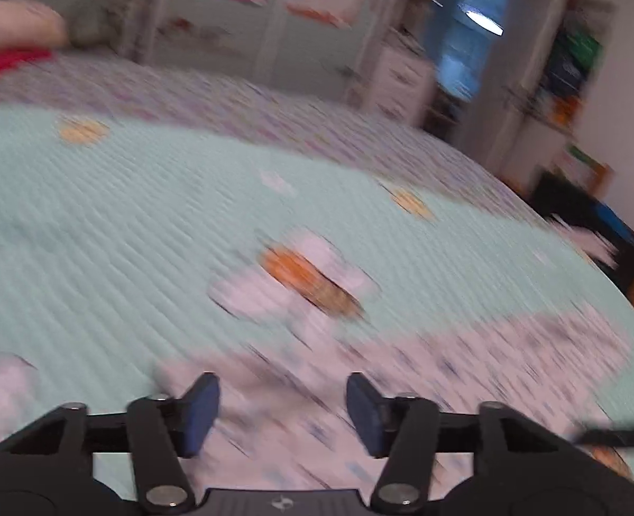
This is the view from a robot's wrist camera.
Query: How far away does point (547, 69) sit from the point where this was shot? A rough figure will do. Reply in plain English.
Result: 89 in, roughly.
Query: Tell me the distance from the camera to point (143, 347). A rough figure will do. Reply in plain English.
Result: Approximately 10 in.
Query: Determine the additional camera distance of point (544, 201) over point (21, 108). A rough figure will do. Reply in plain English.
Result: My estimate is 45 in.
Query: Can you tell me whether point (274, 375) or point (245, 73) is closer to the camera? Reply in plain English.
Result: Point (274, 375) sits closer.
Query: Depth estimate for point (374, 168), please. A rough figure will do. Reply in plain English.
Result: Close to 33 in.
